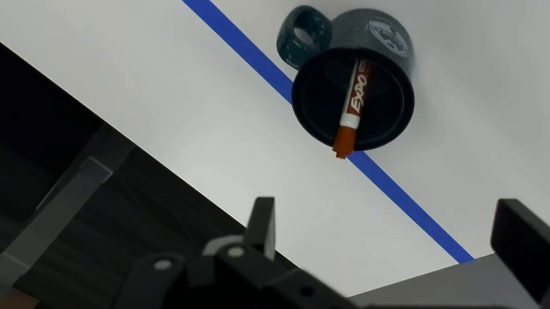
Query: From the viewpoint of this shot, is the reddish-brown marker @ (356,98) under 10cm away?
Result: No
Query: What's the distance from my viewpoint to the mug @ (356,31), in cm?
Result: About 32.8cm
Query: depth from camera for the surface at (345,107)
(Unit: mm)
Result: About 351mm
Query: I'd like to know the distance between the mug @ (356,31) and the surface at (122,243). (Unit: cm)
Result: About 225.8cm
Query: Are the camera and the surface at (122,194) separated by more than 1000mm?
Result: Yes
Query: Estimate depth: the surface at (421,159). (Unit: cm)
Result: About 46.2cm
